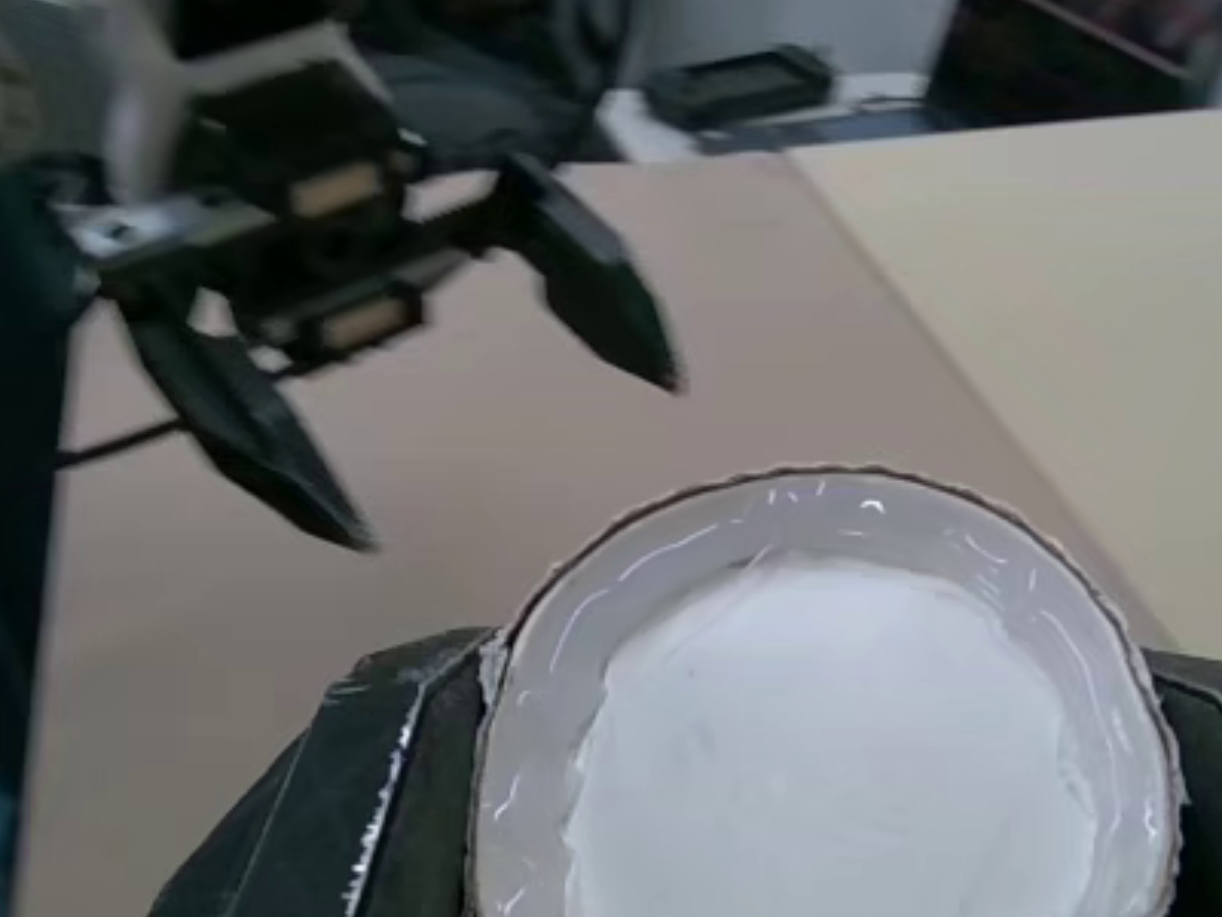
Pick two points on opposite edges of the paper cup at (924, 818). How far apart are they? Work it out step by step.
True size ≈ 4.6 cm
Endpoints: (476, 781), (1173, 839)
Size in pixels = sqrt((1173 - 476)^2 + (839 - 781)^2) = 699 px
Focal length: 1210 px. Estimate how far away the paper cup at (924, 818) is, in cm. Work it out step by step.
Depth = focal length * true size / size in pixels = 1210 * 4.6 / 699 = 8.0 cm
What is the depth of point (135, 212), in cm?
25.3
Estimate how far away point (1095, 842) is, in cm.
7.7
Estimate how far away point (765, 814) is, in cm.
8.3
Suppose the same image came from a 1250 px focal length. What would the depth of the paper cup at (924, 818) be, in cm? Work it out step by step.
Depth = focal length * true size / size in pixels = 1250 * 4.6 / 699 = 8.2 cm
